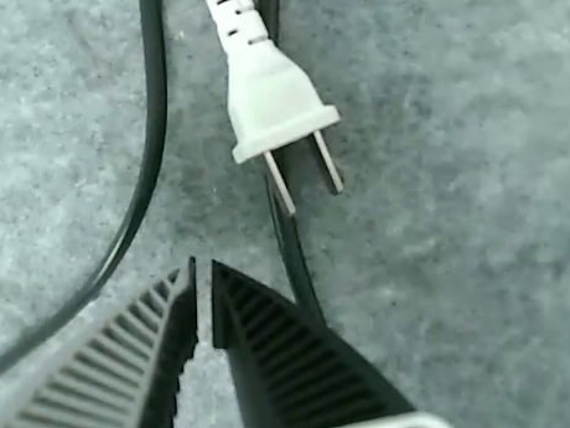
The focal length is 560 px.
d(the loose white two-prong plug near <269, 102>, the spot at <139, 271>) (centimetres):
4.8
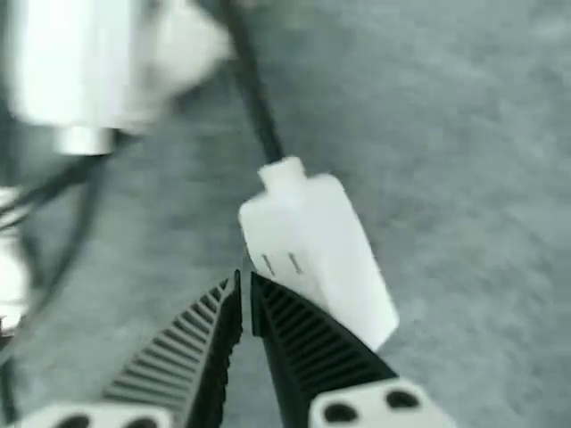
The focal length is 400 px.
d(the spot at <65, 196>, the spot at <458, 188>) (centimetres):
11.4
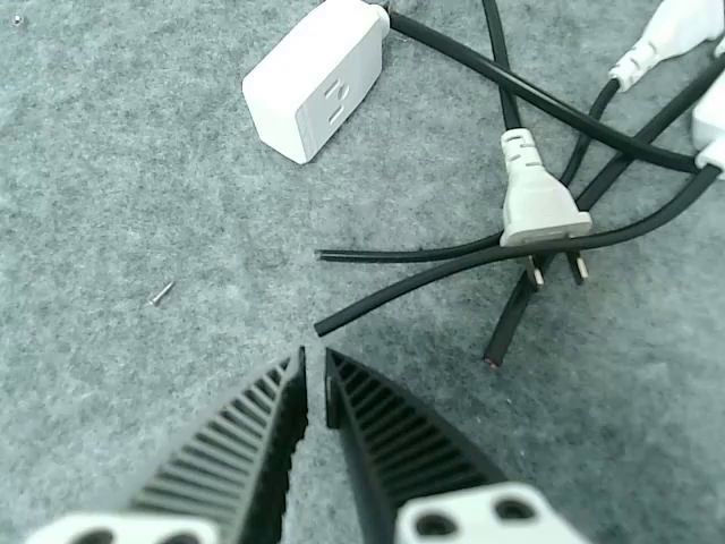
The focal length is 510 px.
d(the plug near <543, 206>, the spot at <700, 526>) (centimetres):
8.6
